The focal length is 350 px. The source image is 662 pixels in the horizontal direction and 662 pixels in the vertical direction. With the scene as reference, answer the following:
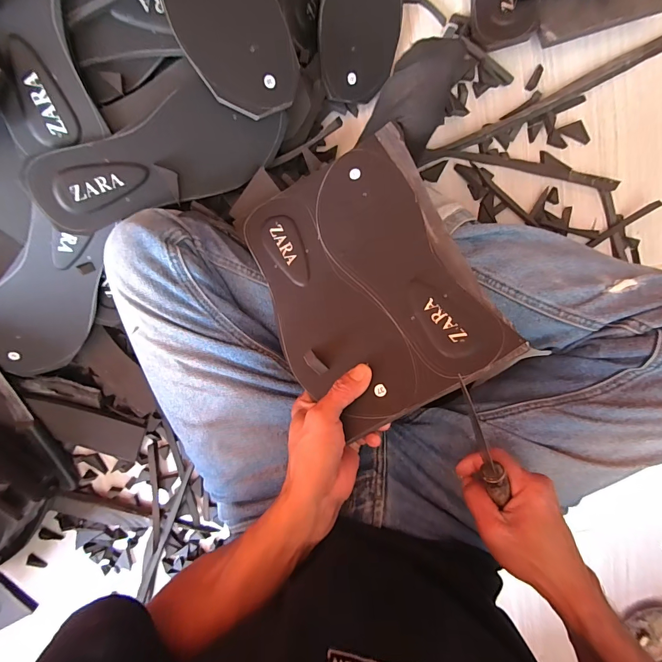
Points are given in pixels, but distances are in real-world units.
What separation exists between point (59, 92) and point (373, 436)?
406mm

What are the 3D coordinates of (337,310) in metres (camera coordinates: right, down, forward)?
(0.006, -0.019, 0.333)

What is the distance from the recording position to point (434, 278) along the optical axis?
31.9 cm

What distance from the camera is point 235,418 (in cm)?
36.3

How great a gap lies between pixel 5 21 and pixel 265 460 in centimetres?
43.8

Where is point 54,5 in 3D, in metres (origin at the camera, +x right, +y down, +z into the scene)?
(-0.223, -0.263, 0.281)

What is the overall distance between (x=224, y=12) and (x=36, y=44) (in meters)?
0.159

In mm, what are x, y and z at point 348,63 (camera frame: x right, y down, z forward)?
(20, -308, 402)

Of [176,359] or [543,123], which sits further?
[543,123]

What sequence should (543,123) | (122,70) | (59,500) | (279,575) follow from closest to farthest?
(279,575) → (122,70) → (543,123) → (59,500)

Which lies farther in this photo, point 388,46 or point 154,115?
point 388,46

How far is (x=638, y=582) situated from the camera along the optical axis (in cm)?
57.2

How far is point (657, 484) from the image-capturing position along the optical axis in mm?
563

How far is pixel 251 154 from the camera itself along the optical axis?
38.2 centimetres

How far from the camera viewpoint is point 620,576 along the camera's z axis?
0.575m

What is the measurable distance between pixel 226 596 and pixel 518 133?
1.938 feet

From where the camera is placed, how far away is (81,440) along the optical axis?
1.586ft

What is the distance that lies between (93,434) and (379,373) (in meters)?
0.421

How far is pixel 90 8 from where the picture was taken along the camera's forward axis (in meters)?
0.299

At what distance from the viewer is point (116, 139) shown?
32.8 centimetres

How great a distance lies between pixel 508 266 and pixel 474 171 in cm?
16.8

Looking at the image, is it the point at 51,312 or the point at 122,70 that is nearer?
the point at 122,70

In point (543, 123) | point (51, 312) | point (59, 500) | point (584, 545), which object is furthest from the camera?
point (584, 545)
